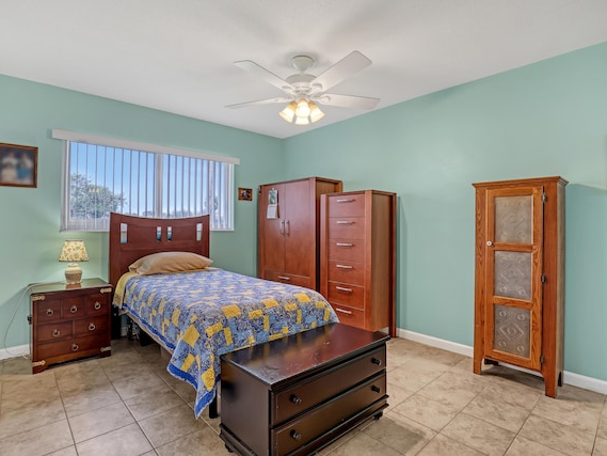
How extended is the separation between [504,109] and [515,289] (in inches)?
62.1

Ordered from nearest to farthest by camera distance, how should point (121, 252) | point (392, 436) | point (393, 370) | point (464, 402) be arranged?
point (392, 436) < point (464, 402) < point (393, 370) < point (121, 252)

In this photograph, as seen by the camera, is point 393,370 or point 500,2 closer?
point 500,2

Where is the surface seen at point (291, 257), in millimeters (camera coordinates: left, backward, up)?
(154, -4341, -384)

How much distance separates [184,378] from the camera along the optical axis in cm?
199

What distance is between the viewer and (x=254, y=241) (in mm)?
4920

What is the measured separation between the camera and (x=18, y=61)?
2.76 meters

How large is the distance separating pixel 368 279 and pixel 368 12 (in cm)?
234

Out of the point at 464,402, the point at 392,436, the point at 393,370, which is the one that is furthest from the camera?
the point at 393,370

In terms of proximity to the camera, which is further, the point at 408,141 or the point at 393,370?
the point at 408,141

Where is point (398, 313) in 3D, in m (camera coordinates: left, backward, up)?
(-1.06, -3.80, -0.95)

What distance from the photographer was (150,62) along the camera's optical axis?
2.79 metres

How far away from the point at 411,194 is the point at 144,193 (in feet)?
9.94

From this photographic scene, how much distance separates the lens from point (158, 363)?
9.64 feet

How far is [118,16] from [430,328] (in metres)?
3.74

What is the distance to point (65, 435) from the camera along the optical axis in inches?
75.5

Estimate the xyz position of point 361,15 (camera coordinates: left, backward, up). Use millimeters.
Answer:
(-365, -2153, 1350)

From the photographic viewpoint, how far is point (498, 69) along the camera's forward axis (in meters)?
2.98

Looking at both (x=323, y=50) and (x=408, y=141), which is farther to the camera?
(x=408, y=141)

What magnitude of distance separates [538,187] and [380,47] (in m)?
1.56

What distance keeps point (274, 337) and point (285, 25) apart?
2.08m

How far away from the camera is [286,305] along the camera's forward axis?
2341mm

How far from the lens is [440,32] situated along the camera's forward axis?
237 centimetres
